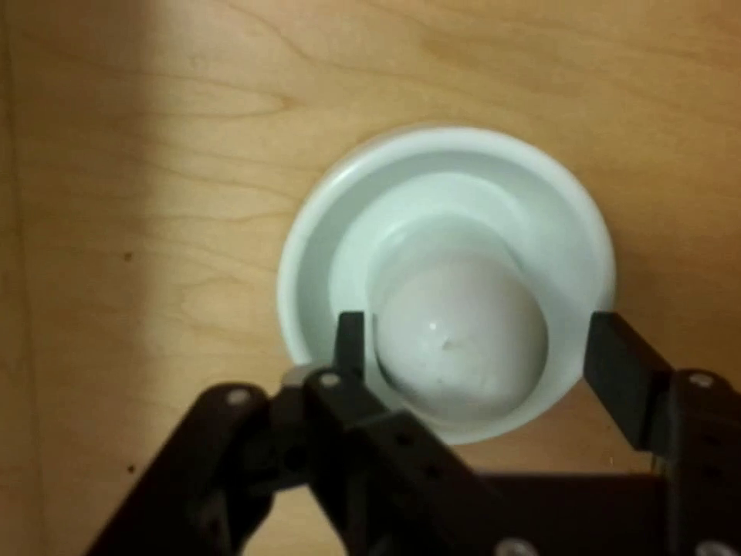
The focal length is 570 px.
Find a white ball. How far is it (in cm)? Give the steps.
Location: (461, 338)
Edge pixels: (389, 380), (537, 303)
Apparent size = sqrt((537 - 389)^2 + (380 - 303)^2) = 167 px
Real size: about 4.0 cm
Depth = focal length * real size / apparent size = 570 * 4.0 / 167 = 13.7 cm
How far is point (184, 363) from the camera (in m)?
0.196
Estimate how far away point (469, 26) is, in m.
0.163
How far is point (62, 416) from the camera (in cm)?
20.2
